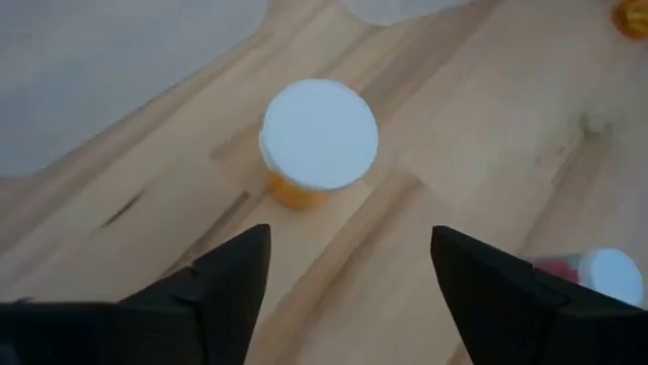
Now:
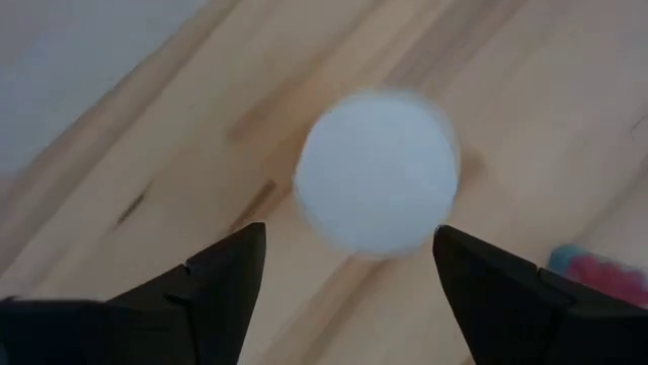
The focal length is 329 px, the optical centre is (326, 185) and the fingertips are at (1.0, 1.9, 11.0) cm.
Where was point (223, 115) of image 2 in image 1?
[209, 140]
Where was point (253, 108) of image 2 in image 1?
[233, 137]
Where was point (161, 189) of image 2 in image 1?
[149, 197]
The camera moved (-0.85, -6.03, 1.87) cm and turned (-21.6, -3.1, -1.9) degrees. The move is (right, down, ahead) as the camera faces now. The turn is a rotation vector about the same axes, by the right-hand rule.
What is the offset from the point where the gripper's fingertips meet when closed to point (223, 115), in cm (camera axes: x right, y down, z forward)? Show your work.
Match in image 1: (209, 140)
Lens distortion: small
With the camera's turn undone = (209, 140) rotated by (21.6, 3.1, 1.9) degrees = (218, -2)
Shift in y = -2 − 115 = -117 px
Pixels from centre = -2 − 185 = -187 px
Depth = (focal length × move down − pixels from centre × move ahead) / shift = (329 × (-6.03) − (-187) × 1.87) / (-117) = (-1983.87 − (-349.69)) / (-117) = -1634.18 / (-117) = 14.0 cm
Right of the camera = (x − centre x) × depth / focal length = (223 − 326) × 14.0 / 329 = -4.4 cm
Down from the camera = (y − centre y) × depth / focal length = (115 − 185) × 14.0 / 329 = -3.0 cm
Offset = (right, down, depth) − fingertips = (-4.4, -3.0, 14.0) − (1.0, 1.9, 11.0) = (-5.4, -4.9, 3.0) cm
Between the fingers? no
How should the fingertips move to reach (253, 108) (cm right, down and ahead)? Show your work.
Match in image 1: (233, 137)
Lens distortion: small
With the camera's turn undone = (233, 137) rotated by (21.6, 3.1, 1.9) degrees = (245, -6)
Shift in y = -6 − 108 = -114 px
Pixels from centre = -6 − 185 = -191 px
Depth = (focal length × move down − pixels from centre × move ahead) / shift = (329 × (-6.03) − (-191) × 1.87) / (-114) = (-1983.87 − (-357.17)) / (-114) = -1626.7 / (-114) = 14.3 cm
Right of the camera = (x − centre x) × depth / focal length = (253 − 326) × 14.3 / 329 = -3.2 cm
Down from the camera = (y − centre y) × depth / focal length = (108 − 185) × 14.3 / 329 = -3.3 cm
Offset = (right, down, depth) − fingertips = (-3.2, -3.3, 14.3) − (1.0, 1.9, 11.0) = (-4.2, -5.2, 3.3) cm
Between the fingers? no
